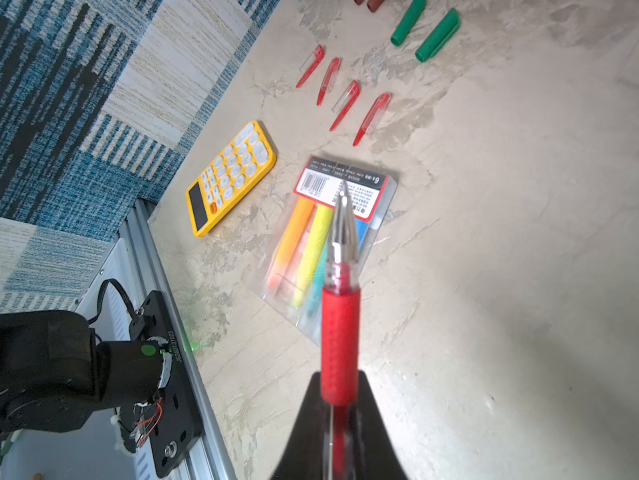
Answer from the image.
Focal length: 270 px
the spot at (422, 79) vs the loose caps located at (348, 97), which is further away
the loose caps located at (348, 97)
Estimate the distance that separates the spot at (202, 132) and the loose caps located at (348, 97).
0.277 meters
How much distance separates the camera from the spot at (477, 113)?
0.193 meters
depth of the spot at (202, 132)
0.444 meters
Check whether the distance from the camera to the spot at (344, 353) exceeds 0.13 meters.
no
